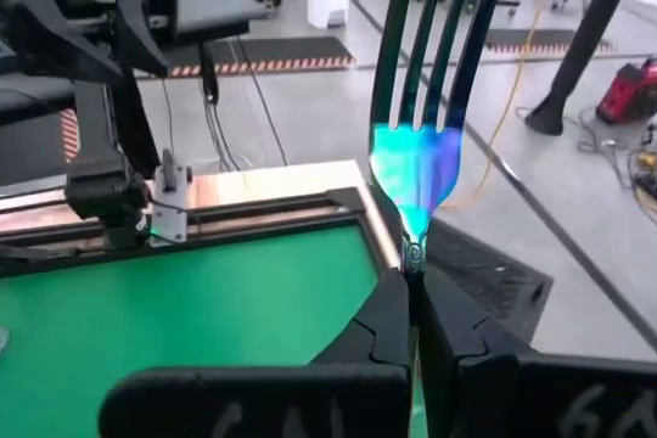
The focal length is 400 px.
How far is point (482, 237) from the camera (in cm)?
186.5
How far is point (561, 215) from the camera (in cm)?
204.0
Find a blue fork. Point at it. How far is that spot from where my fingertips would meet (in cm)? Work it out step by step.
Where the fingertips would meet: at (399, 288), depth ≈ 10.9 cm
Blue fork: at (414, 152), depth ≈ 11.0 cm
Ahead = object depth - fingertip depth = 11.0 - 10.9 = 0.1 cm
Right of the fingertips ≈ 0.4 cm
Down from the fingertips ≈ -3.7 cm
Total distance = sqrt(ahead^2 + right^2 + down^2) = sqrt(0.1^2 + 0.4^2 + (-3.7)^2) = 3.7 cm
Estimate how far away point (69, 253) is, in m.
0.562
